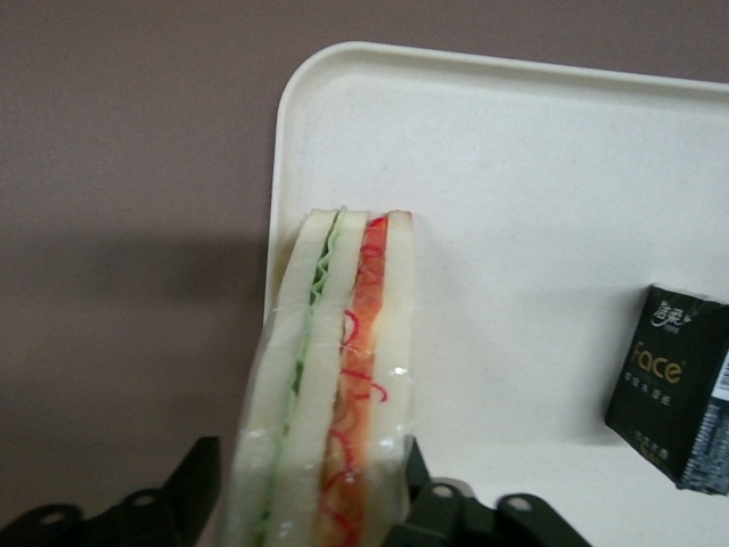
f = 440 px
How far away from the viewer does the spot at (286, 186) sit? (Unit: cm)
19.9 cm.
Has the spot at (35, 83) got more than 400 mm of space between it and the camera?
No
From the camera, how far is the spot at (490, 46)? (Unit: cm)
The camera is 19.4 cm from the spot at (490, 46).
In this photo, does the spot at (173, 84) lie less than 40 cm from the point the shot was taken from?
Yes
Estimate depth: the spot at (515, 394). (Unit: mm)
That's 216 mm.
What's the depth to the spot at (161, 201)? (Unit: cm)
It's roughly 20.1 cm from the lens.
